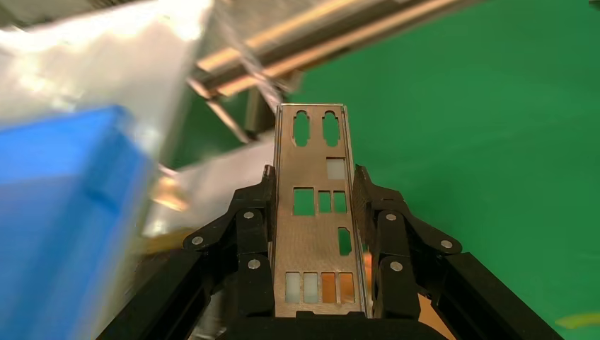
Please report the distance between the lens and pixel (485, 210). Give it in cm. 42.7 cm
Please report the distance between the lens and pixel (371, 86). Give it in cm. 66.5 cm
Please report the distance between the lens and pixel (194, 190). Give it in cm. 92.1 cm
Please report the distance between the lens and pixel (535, 85). Give it in cm. 50.4 cm
Please report the distance between the lens and pixel (177, 215). Give it in cm. 89.2 cm
